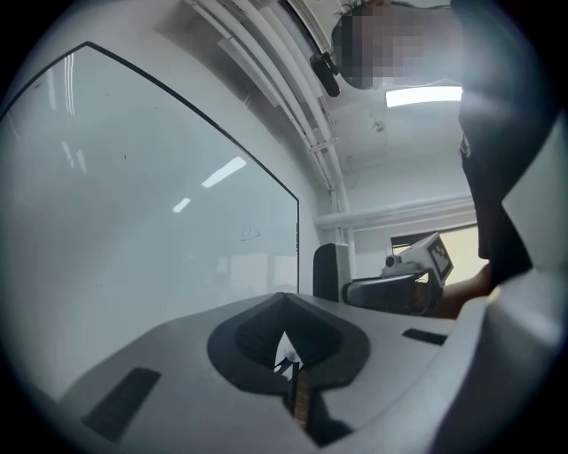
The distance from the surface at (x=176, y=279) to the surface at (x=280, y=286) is 16.6 inches.
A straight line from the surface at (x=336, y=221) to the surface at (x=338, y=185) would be 25.1 inches long.
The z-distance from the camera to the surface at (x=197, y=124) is 12.2 inches.
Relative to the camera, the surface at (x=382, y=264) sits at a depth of 72.5 inches.
